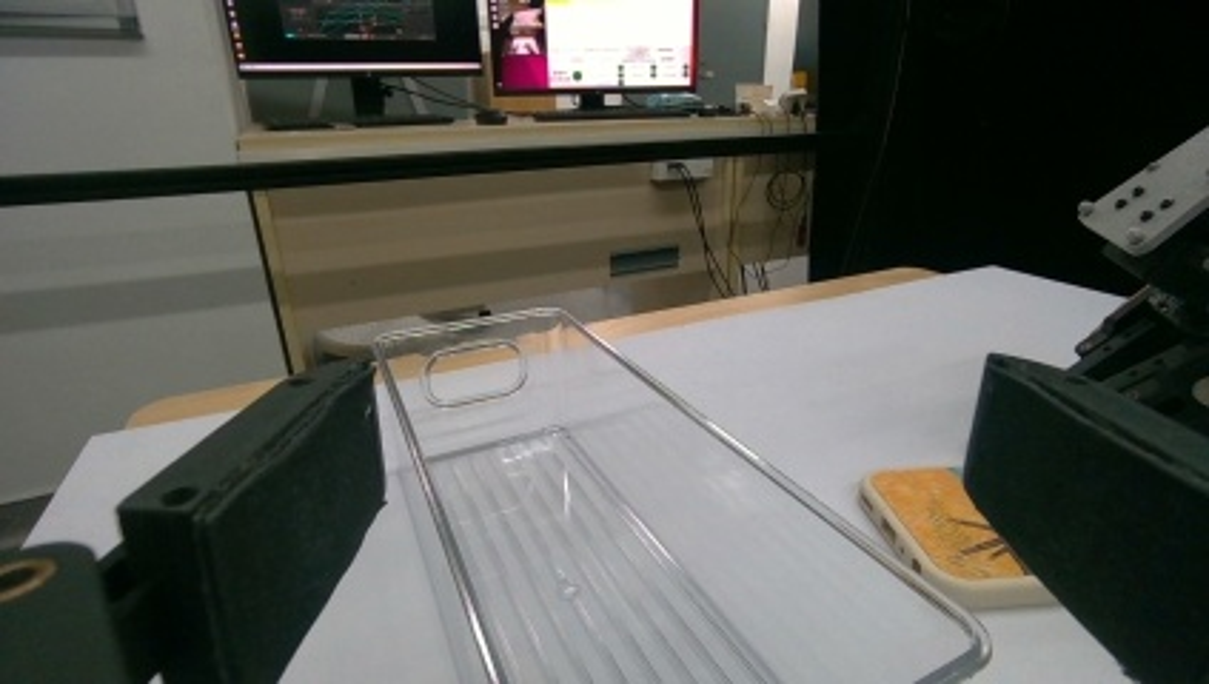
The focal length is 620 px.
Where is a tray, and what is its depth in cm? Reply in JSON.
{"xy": [637, 560], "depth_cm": 25.6}
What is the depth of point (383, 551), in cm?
26.6
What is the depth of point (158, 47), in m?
1.080
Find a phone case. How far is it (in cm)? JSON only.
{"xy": [916, 505], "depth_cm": 26.8}
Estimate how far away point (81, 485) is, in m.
0.323
